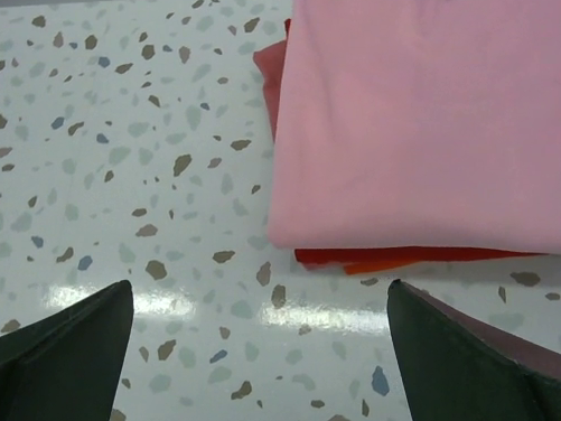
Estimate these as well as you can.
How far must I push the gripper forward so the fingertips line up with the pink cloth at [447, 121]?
176 millimeters
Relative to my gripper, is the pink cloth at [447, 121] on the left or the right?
right
